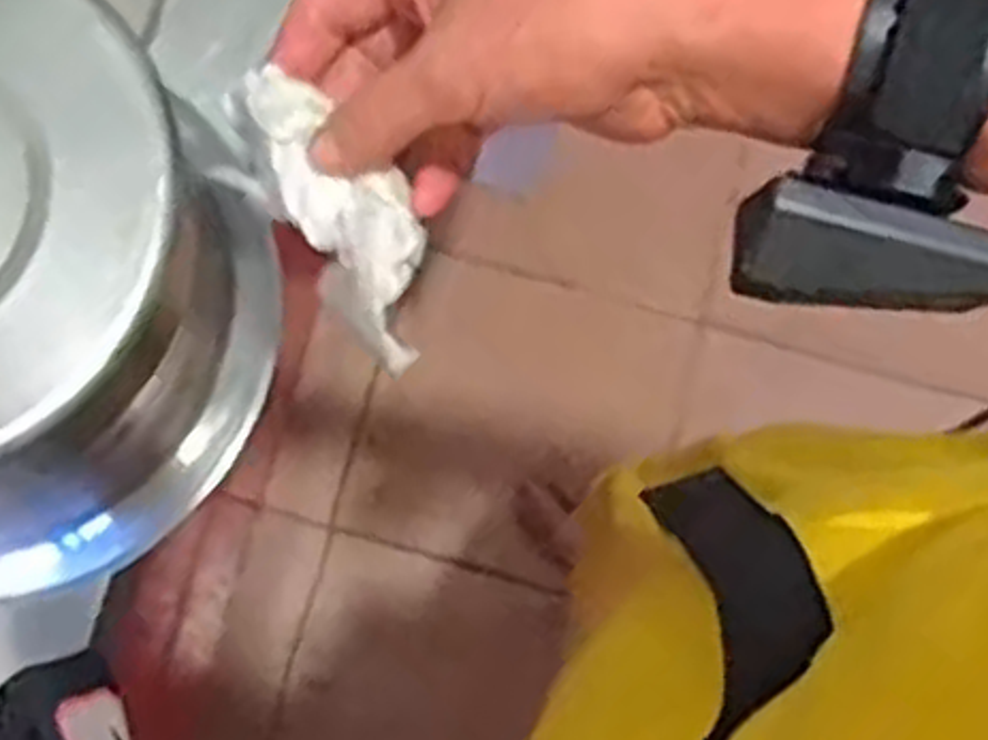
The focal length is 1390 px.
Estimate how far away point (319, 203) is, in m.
0.41
